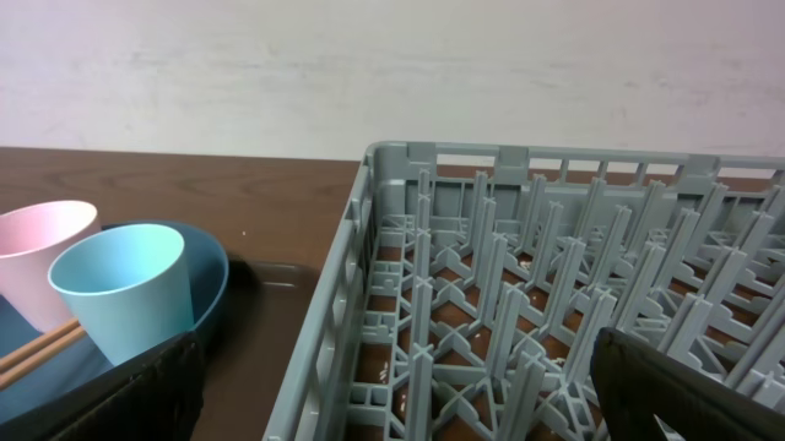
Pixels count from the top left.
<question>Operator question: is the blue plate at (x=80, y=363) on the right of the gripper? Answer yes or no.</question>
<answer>no</answer>
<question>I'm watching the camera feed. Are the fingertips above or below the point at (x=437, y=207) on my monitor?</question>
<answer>In the picture, the fingertips are below the point at (x=437, y=207).</answer>
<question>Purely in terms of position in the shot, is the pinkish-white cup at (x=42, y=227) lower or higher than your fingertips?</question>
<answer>The pinkish-white cup at (x=42, y=227) is higher in the shot.</answer>
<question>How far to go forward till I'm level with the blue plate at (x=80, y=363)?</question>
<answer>14.3 centimeters.</answer>
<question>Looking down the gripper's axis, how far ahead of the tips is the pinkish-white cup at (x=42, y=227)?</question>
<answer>Around 20.7 centimeters forward.</answer>
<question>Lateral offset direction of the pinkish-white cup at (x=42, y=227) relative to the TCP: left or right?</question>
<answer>That's left.</answer>
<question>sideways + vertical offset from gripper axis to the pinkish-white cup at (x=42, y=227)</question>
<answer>It's 27.5 centimeters left and 6.4 centimeters down in the gripper's frame.</answer>
